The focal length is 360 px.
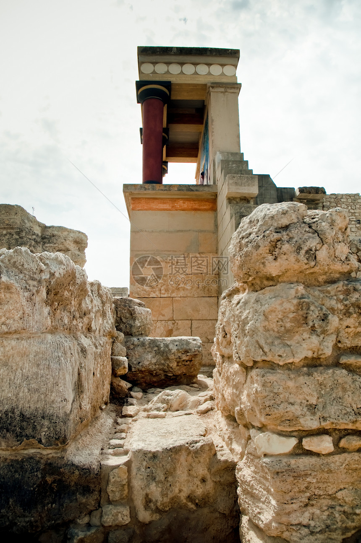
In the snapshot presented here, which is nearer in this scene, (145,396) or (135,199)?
(145,396)

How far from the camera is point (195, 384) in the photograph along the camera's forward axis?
117 inches

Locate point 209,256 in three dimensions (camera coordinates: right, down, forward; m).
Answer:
(0.48, -0.25, 5.98)

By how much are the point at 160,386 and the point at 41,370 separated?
62.2 inches

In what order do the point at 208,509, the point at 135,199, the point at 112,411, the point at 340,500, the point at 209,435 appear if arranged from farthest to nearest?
the point at 135,199 > the point at 112,411 > the point at 209,435 > the point at 208,509 > the point at 340,500

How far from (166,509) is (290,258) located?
1.20m

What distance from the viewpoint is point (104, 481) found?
152 centimetres

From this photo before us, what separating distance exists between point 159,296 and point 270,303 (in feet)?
14.4

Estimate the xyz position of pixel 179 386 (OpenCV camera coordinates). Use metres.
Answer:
(-0.01, 0.93, 2.88)

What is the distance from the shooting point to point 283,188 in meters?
6.78

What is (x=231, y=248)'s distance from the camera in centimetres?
177

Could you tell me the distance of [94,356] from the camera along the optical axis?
200 cm

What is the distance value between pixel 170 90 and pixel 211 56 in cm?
101

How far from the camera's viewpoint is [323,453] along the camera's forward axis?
1.32m

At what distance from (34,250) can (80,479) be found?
104 inches

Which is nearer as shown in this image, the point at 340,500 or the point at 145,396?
the point at 340,500

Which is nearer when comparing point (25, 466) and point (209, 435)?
point (25, 466)

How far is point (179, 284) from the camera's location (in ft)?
19.0

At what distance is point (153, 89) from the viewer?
23.2ft

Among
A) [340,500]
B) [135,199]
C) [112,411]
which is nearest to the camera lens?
[340,500]

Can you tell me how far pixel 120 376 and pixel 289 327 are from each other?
181cm

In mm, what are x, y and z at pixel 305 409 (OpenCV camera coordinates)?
(470, 518, 1336)

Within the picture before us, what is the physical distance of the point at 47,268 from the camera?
1.59 m
